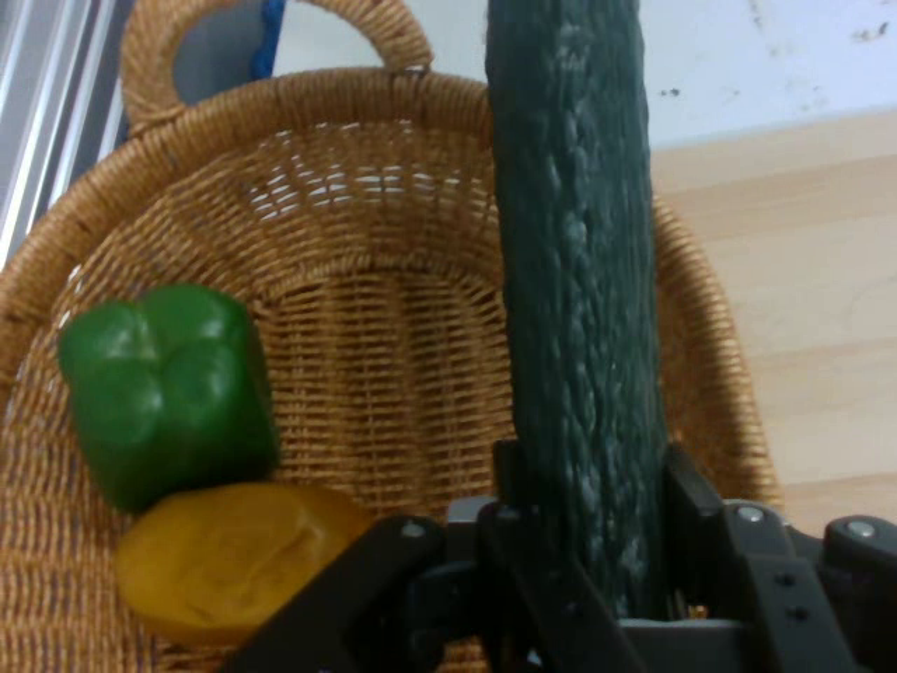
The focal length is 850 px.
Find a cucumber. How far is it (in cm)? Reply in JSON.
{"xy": [578, 307], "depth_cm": 14.6}
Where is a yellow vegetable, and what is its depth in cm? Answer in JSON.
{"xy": [230, 558], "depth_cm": 26.6}
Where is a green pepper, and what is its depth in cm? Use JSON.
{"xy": [167, 390], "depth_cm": 26.5}
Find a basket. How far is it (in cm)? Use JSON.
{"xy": [351, 156], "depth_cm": 32.3}
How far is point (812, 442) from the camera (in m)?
0.30
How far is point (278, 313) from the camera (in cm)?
34.8
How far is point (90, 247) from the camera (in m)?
0.31
